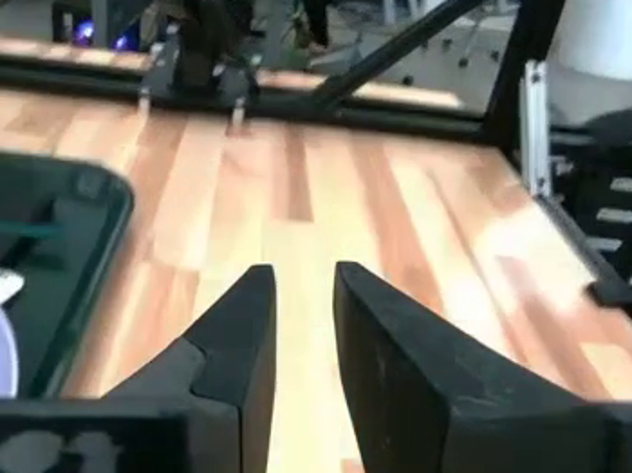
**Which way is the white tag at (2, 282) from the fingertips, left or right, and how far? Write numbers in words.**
Left: one hundred seventy-two millimetres.

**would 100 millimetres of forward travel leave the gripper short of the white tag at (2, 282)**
Yes.

